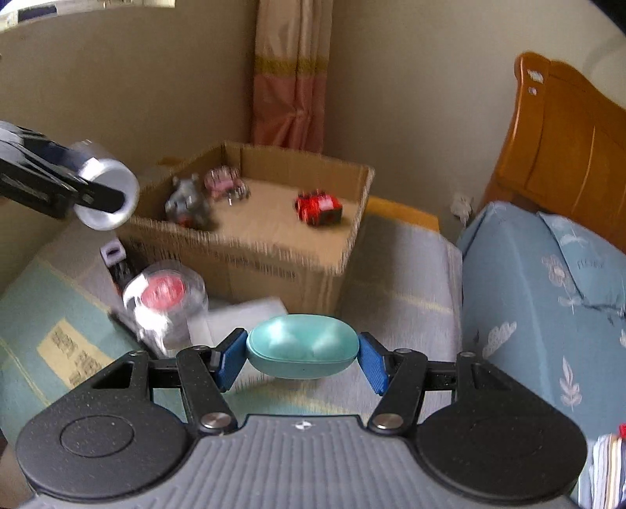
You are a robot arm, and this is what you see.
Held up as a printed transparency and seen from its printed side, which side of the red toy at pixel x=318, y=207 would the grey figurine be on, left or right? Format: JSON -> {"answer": "left"}
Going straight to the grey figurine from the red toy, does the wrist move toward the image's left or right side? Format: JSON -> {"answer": "left"}
